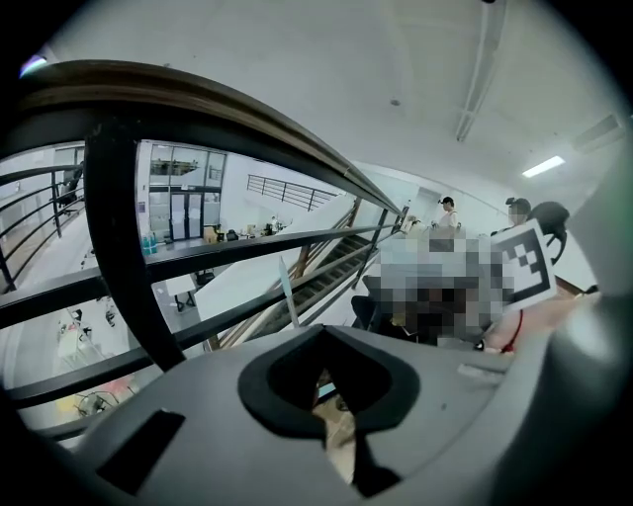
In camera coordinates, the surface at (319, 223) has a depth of 3.26 metres.
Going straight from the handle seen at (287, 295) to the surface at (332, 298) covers 0.68 metres.
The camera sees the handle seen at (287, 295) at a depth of 0.43 metres.
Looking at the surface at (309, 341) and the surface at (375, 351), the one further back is the surface at (309, 341).
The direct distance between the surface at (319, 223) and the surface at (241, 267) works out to 1.85 metres.
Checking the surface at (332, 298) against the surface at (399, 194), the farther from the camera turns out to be the surface at (399, 194).
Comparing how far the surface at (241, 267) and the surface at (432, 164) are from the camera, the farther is the surface at (432, 164).
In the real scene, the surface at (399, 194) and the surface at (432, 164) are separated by 1.39 metres, point to point.
